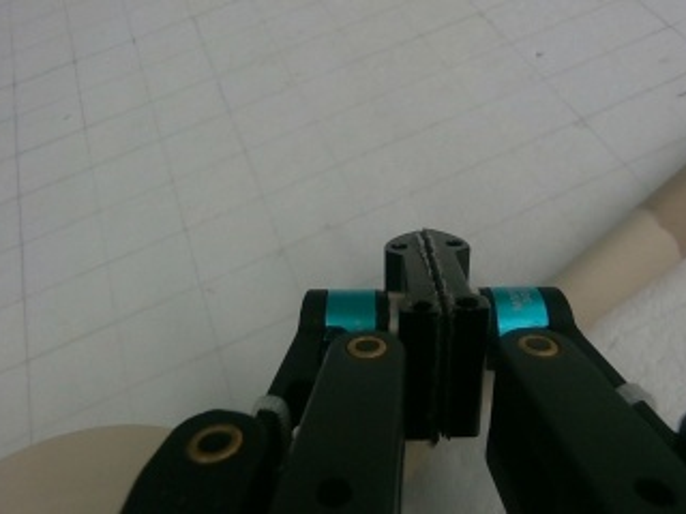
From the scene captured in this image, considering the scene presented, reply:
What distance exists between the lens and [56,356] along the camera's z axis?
0.409 ft

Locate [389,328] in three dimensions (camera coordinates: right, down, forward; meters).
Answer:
(0.008, 0.012, 0.077)

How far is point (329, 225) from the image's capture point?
0.129m

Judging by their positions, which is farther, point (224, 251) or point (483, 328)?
point (224, 251)

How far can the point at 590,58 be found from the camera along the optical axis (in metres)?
0.143

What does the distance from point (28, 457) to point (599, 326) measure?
0.123m

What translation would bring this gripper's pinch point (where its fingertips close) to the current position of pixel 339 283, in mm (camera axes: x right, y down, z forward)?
(-17, 0, 9)

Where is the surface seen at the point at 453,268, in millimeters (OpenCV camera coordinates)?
(20, 2, 81)

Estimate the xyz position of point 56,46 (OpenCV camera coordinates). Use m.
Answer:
(-0.113, -0.084, 0.192)

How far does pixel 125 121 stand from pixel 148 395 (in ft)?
0.319

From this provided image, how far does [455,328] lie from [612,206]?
7.4 centimetres

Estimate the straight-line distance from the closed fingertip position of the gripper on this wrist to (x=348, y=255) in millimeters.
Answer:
20

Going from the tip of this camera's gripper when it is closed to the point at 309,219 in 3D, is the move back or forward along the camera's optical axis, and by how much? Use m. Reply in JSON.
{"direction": "forward", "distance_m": 0.020}

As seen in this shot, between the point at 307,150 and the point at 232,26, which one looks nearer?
the point at 307,150

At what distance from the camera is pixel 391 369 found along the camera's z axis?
0.202 feet

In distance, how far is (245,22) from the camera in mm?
180

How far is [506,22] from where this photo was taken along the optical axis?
0.157 m

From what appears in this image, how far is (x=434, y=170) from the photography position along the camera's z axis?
13.2cm

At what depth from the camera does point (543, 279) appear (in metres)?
0.111

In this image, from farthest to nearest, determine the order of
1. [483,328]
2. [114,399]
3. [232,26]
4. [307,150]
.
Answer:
[232,26]
[307,150]
[114,399]
[483,328]

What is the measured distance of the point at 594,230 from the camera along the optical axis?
115 mm

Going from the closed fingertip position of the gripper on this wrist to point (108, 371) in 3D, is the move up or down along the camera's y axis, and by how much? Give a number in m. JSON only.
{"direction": "down", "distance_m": 0.022}

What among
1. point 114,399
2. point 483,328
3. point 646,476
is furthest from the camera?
point 114,399

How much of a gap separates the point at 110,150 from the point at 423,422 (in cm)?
13.6

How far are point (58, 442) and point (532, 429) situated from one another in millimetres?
91

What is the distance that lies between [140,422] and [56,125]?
0.114 metres
